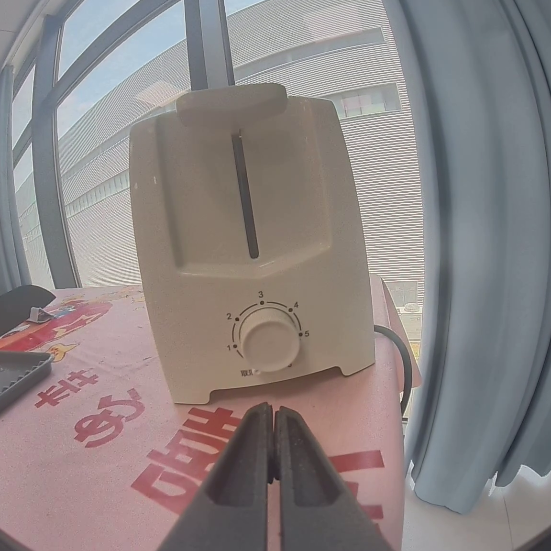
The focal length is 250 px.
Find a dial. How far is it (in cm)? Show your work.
Location: (268, 336)
Opposite edges: (266, 307), (271, 371)
Size in the image = sqrt((271 - 266)**2 + (371 - 307)**2) = 64 px
True size ~ 3.2 cm
Depth = focal length * true size / size in the image = 250 * 3.2 / 64 = 12.5 cm
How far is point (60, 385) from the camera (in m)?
0.16
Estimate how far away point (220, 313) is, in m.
0.12
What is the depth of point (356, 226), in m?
0.13
